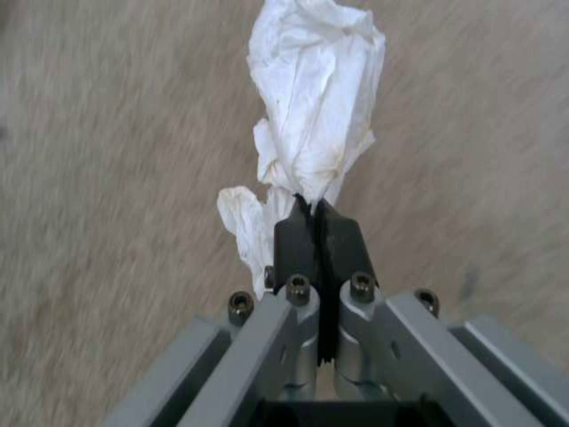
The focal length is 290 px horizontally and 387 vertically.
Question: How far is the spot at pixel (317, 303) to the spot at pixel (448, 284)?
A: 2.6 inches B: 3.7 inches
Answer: B

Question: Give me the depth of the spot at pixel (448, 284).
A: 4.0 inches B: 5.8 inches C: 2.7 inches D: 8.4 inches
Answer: B

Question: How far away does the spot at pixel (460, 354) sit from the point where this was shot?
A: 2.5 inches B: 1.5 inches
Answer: A

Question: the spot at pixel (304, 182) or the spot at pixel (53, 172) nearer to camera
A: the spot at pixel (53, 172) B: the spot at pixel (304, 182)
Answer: B

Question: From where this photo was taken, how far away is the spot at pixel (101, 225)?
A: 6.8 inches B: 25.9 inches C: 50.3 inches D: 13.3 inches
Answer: A

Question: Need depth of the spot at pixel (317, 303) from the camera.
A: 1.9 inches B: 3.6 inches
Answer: B

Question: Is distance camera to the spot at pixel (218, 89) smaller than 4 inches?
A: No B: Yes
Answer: A

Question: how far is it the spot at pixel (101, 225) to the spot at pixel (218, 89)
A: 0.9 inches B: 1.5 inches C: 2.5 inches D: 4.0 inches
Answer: D

